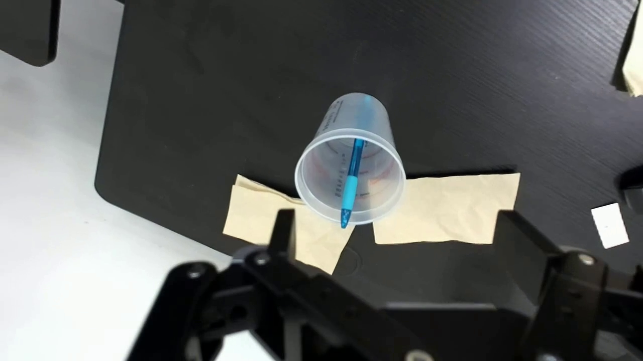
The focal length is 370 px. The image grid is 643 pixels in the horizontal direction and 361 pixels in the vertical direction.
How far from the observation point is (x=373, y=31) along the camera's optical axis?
13.65 inches

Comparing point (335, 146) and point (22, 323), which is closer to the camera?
point (335, 146)

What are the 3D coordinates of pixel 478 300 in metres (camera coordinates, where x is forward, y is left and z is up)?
(0.564, -0.235, -0.182)

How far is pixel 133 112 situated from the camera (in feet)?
1.395

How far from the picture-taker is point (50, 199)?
22.75 inches

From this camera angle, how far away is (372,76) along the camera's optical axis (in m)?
0.373

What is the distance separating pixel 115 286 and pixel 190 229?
224 millimetres

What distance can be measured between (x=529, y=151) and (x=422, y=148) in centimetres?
11.5

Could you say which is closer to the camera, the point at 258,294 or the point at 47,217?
the point at 258,294

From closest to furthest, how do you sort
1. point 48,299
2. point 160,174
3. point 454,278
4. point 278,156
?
point 278,156 < point 160,174 < point 454,278 < point 48,299

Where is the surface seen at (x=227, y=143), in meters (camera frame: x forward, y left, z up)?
(0.439, 0.116, 0.046)

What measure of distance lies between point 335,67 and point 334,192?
5.04 inches

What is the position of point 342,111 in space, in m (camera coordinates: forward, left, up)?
(0.341, -0.016, 0.066)

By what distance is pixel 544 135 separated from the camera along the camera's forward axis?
0.391m

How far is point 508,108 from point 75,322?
29.99 inches

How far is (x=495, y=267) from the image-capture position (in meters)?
0.517

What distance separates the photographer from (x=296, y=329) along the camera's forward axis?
3.78 inches

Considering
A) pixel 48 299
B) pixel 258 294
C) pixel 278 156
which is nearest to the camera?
pixel 258 294

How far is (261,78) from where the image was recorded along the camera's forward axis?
1.265 ft

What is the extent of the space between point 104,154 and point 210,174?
0.133 m

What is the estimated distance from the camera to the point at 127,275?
623 millimetres

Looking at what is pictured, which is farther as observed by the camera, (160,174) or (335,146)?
(160,174)

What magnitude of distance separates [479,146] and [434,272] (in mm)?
215
